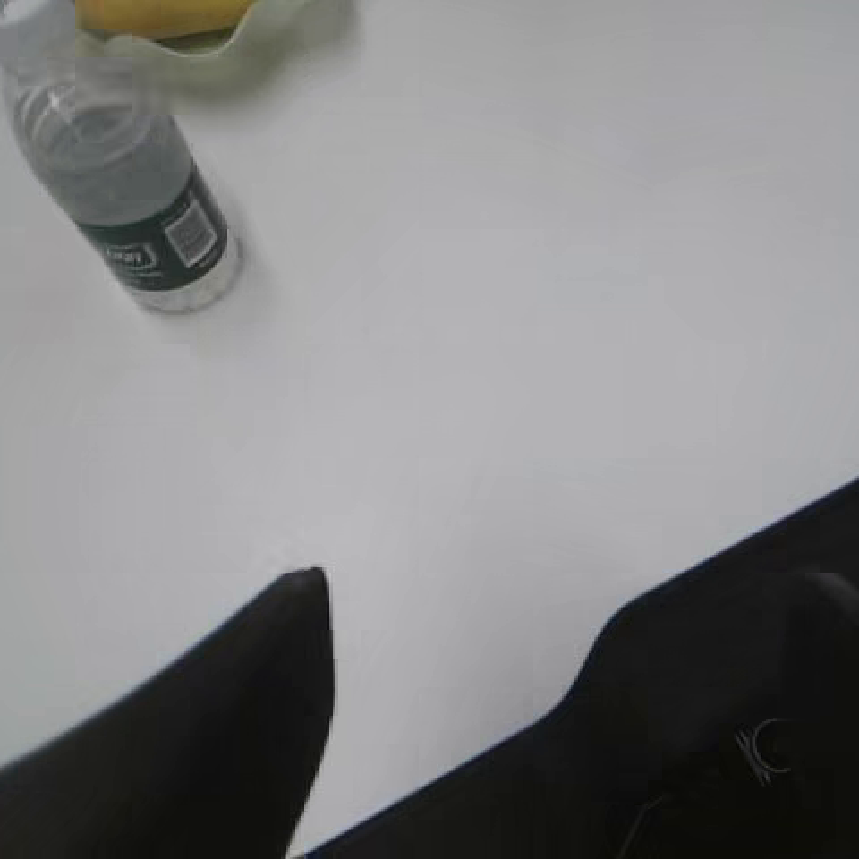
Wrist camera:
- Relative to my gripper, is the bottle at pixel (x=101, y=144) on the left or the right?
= left
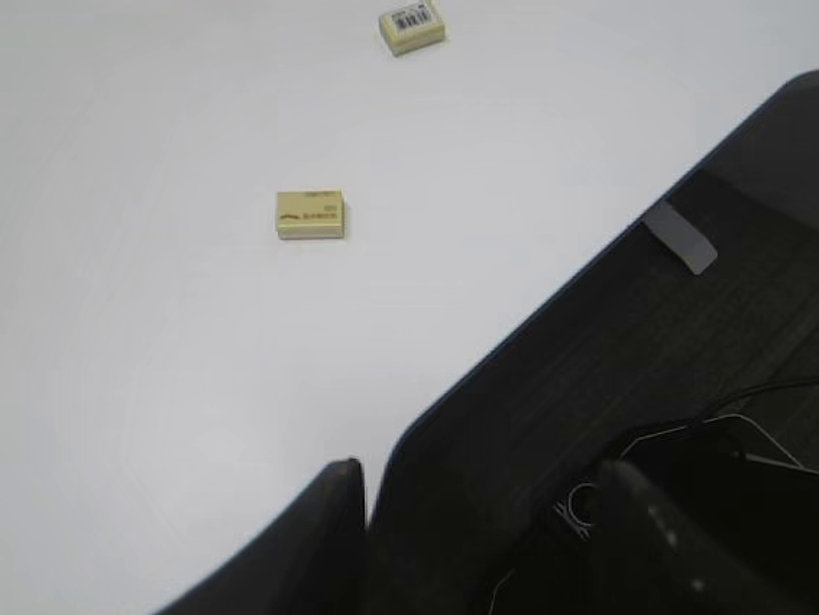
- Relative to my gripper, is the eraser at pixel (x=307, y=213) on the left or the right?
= left
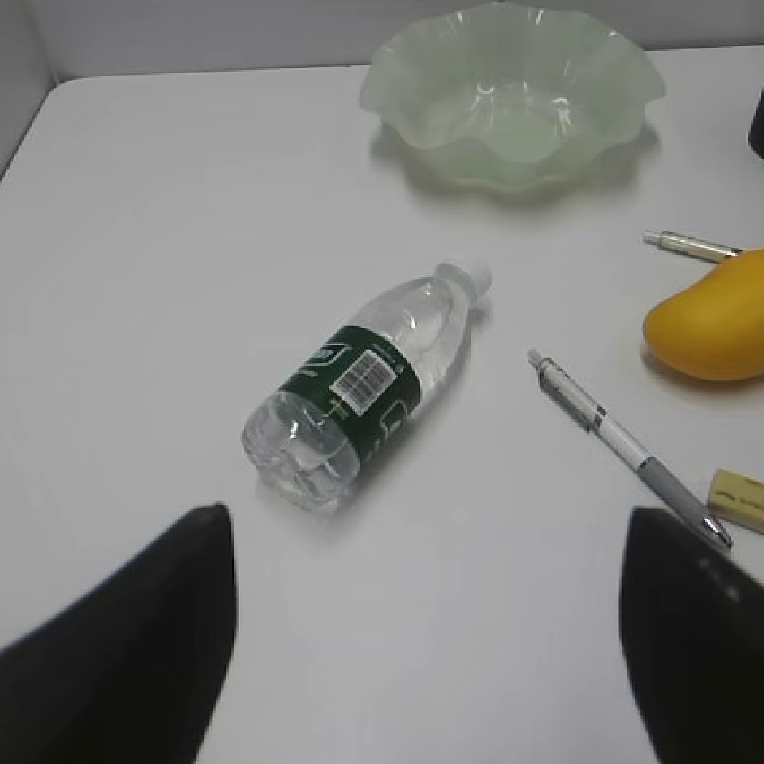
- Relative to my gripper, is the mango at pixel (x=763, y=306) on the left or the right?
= right
